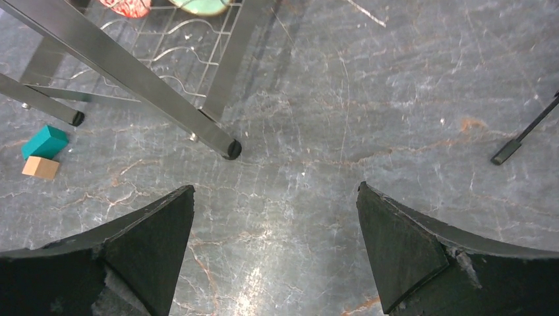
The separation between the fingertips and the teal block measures 389 mm.
